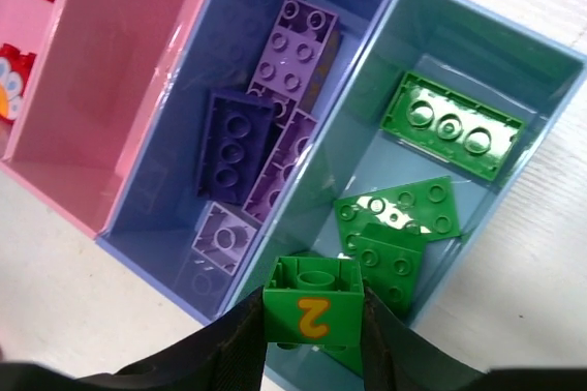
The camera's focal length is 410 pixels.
1. If a tool sweeps the red lego near (17, 64) rightward in the camera image, does the red lego near (17, 64) get closer to the green brick near (456, 128)?
yes
2. Would an arrow drawn from the gripper pointing away from the red lego near (17, 64) aim to the right or left?
right
3. A horizontal line sweeps up the photo from the bottom edge. Which of the red lego near (17, 64) or the green brick near (456, 128) does it touch first?
the green brick
